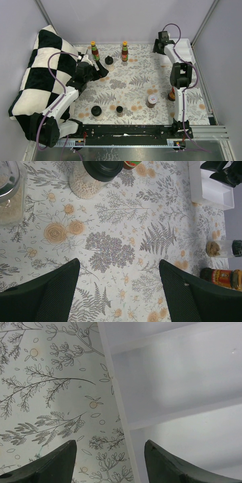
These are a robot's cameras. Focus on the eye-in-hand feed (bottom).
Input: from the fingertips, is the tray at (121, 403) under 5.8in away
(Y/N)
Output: Y
